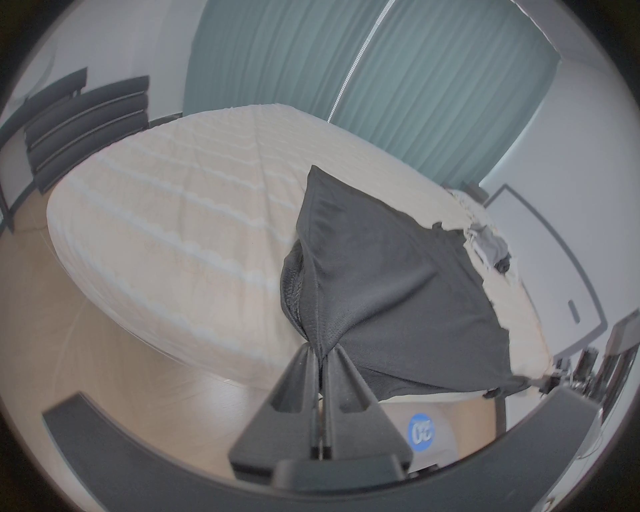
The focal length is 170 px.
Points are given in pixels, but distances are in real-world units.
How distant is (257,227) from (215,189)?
10.4cm

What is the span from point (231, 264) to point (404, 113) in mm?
1814

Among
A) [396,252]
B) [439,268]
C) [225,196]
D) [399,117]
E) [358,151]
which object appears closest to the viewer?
[225,196]

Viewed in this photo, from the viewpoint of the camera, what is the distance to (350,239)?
0.267 meters

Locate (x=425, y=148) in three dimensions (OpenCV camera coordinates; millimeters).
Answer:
(1031, -1034, 1340)

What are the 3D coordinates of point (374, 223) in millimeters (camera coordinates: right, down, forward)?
(109, -63, 327)

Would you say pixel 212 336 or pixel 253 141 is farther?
pixel 253 141

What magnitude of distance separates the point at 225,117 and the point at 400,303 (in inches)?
29.13

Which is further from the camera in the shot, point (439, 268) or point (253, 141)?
point (253, 141)

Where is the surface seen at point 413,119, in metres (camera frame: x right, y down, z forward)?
(0.846, -1.218, 1.177)

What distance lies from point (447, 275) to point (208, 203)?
47.6 cm

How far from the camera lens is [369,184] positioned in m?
0.492

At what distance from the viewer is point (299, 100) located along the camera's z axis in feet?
4.032

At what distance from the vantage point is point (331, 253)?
0.234 meters

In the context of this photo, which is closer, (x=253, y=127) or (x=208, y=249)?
(x=208, y=249)

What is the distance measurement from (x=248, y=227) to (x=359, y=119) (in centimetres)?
165.7

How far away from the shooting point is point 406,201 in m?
0.547

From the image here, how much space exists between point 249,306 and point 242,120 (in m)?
0.658

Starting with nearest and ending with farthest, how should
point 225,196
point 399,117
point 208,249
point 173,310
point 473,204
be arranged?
point 173,310 → point 208,249 → point 225,196 → point 473,204 → point 399,117

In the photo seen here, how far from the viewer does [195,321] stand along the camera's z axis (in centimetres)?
14.2

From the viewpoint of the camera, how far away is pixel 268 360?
6.09 inches

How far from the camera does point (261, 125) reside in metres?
0.516

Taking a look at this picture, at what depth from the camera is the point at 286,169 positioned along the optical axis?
1.161 feet
